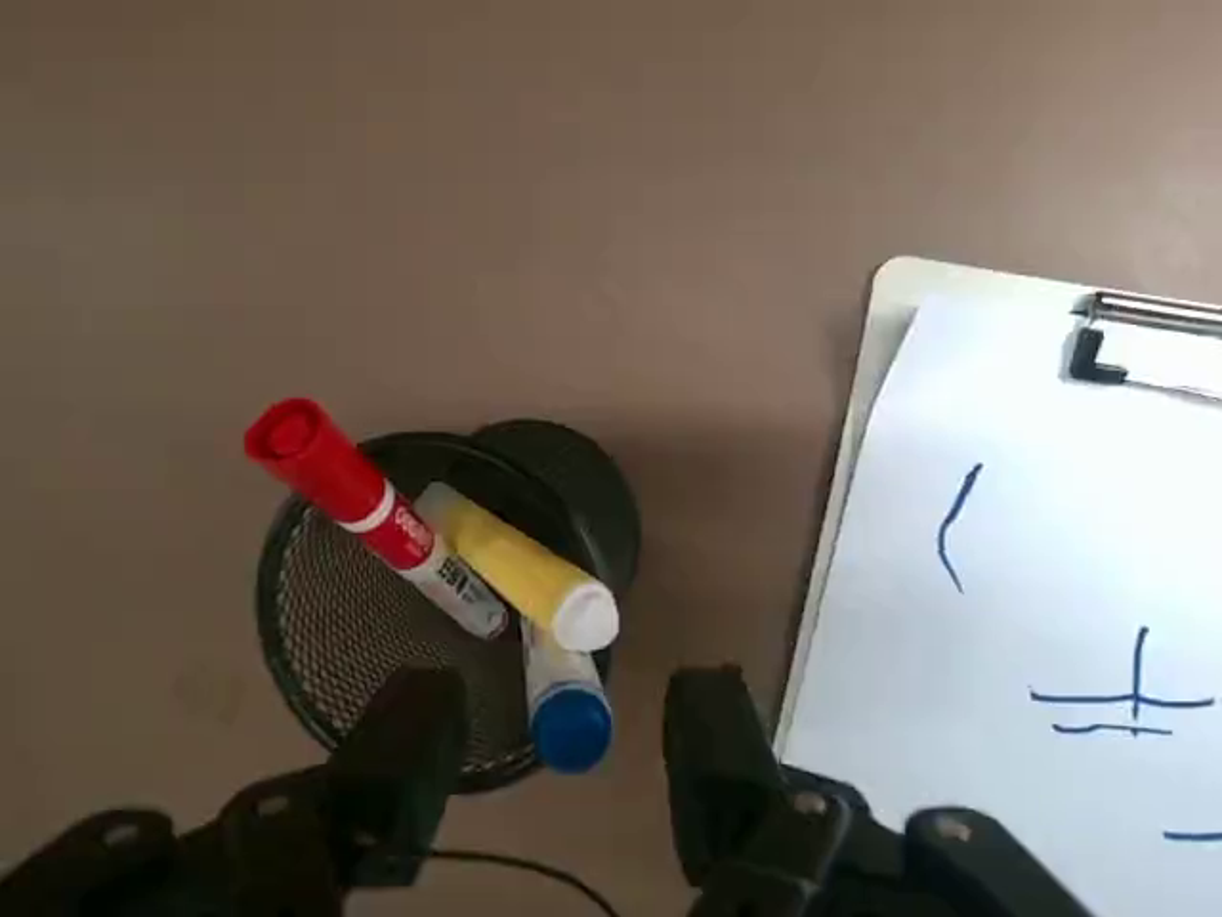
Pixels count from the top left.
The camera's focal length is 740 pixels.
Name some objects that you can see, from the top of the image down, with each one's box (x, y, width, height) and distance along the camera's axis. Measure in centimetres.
clipboard: [773, 256, 449, 504]; 24.1 cm
white paper sheet: [783, 302, 439, 615]; 24.9 cm
red marker: [244, 399, 264, 239]; 14.3 cm
black mesh pen holder: [256, 420, 384, 373]; 20.7 cm
yellow glue stick: [414, 481, 205, 172]; 15.0 cm
blue marker: [521, 617, 92, 157]; 13.5 cm

